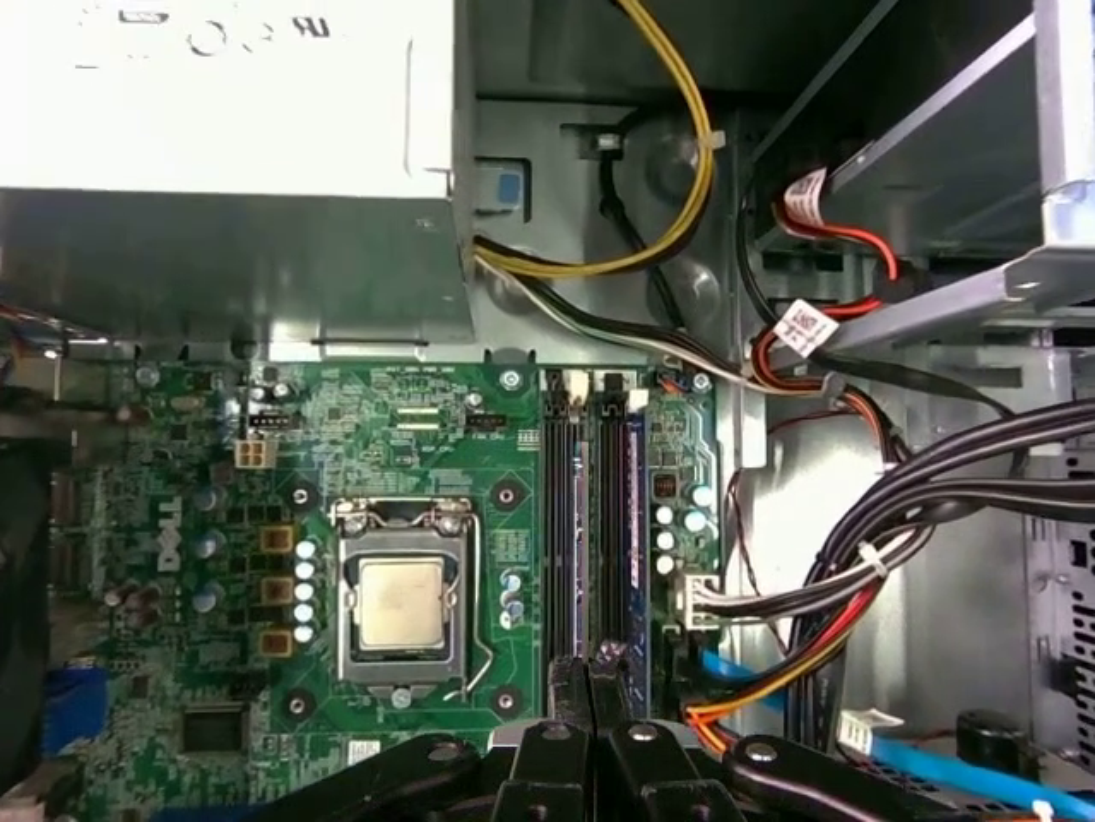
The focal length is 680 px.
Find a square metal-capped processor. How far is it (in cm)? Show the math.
Location: (401, 589)
Edge pixels: (399, 557), (399, 649)
Size in the image = 649 - 557 = 92 px
True size ≈ 3.3 cm
Depth = focal length × true size / size in the image = 680 × 3.3 / 92 = 24.4 cm
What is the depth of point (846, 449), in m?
0.279
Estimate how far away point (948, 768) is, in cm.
22.0
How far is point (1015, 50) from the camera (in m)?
0.134
